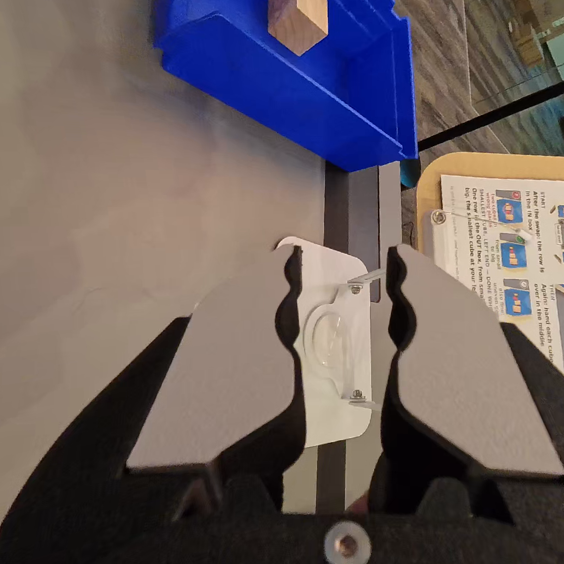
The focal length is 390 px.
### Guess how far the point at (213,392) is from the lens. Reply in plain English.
The distance between the lens and the point at (213,392) is 3.0 in.

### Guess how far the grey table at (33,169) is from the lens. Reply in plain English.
The distance between the lens and the grey table at (33,169) is 11.7 in.

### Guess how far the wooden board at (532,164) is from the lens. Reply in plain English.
The distance between the lens and the wooden board at (532,164) is 13.1 in.

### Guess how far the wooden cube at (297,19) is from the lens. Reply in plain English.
The distance between the lens and the wooden cube at (297,19) is 17.4 in.

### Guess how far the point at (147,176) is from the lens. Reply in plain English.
The distance between the lens and the point at (147,176) is 13.7 in.

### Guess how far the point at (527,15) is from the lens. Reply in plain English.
The distance between the lens and the point at (527,15) is 176.2 in.

